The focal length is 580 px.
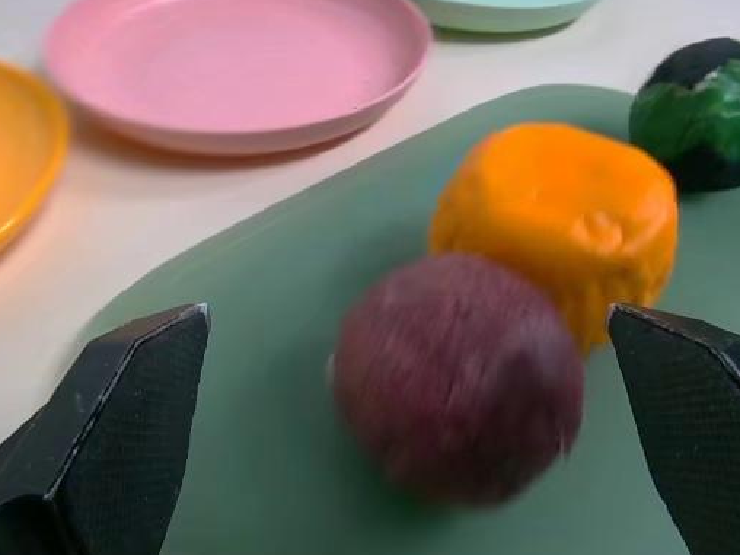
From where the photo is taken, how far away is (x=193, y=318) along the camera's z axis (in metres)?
0.094

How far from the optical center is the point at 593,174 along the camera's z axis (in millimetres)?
160

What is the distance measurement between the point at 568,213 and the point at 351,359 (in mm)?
68

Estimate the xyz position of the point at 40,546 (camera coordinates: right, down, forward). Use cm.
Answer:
(-3.3, 2.7, 5.7)

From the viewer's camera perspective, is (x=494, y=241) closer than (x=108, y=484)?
No

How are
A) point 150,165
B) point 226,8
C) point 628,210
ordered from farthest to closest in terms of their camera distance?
point 226,8 > point 150,165 > point 628,210

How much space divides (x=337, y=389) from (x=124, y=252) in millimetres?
125

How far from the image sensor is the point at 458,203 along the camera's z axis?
162 mm

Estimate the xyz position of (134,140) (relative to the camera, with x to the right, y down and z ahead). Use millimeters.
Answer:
(-102, -60, 246)

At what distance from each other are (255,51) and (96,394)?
29.9cm

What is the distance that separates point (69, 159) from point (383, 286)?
0.628 feet

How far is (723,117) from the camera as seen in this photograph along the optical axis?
210mm

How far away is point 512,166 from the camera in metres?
0.162

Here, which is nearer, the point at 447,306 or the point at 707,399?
the point at 707,399

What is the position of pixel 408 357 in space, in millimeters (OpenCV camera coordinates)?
(8, 17, 123)

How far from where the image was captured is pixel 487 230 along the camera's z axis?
0.153 meters

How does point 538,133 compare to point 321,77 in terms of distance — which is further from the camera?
point 321,77

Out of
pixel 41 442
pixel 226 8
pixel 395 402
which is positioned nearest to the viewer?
pixel 41 442

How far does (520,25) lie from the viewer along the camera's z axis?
34.4cm

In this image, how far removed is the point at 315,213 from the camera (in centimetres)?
23.3

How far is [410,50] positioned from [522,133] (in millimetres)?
155

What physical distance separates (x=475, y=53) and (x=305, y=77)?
0.106 meters

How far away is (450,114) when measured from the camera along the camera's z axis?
29.2 centimetres
